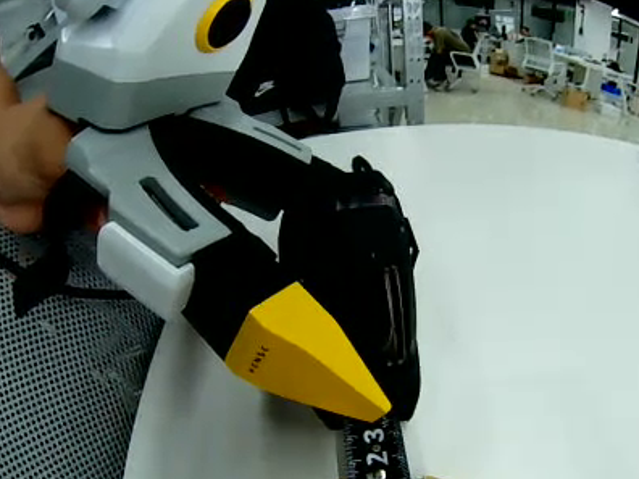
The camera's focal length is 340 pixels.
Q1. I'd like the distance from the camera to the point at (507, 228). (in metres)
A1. Around 0.223 m.

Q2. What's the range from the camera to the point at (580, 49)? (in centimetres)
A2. About 310.2 cm.

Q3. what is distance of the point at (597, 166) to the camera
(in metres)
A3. Approximately 0.298 m.

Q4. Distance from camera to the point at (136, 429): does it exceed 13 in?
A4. no

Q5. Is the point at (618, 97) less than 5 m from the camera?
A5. yes

